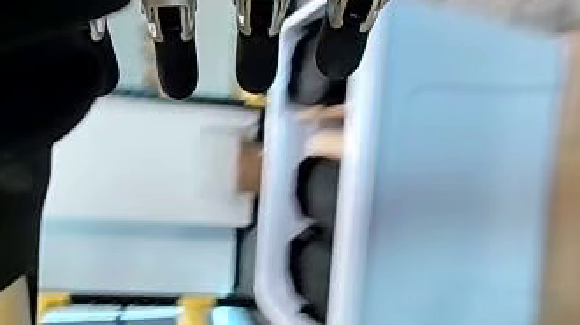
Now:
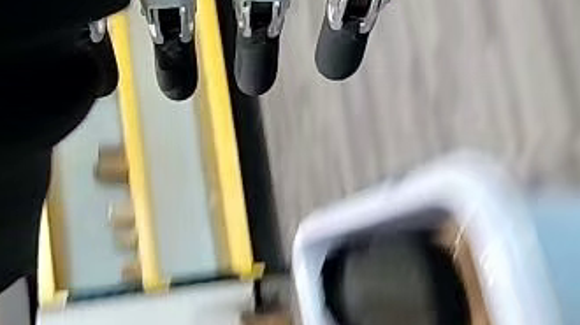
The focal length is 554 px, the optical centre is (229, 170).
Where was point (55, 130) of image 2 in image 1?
on the gripper
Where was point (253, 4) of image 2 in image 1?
on the gripper
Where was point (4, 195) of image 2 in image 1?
on the gripper
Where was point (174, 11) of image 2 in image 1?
on the gripper
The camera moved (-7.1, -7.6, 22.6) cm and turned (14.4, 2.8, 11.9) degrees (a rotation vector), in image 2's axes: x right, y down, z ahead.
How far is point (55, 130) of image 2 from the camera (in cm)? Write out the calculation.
Same point in image 1: it moves with the camera, so can't triangulate
Estimated depth ≈ 7.2 cm
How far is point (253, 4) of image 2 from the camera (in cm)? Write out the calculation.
Same point in image 1: it moves with the camera, so can't triangulate
Estimated depth ≈ 16.2 cm
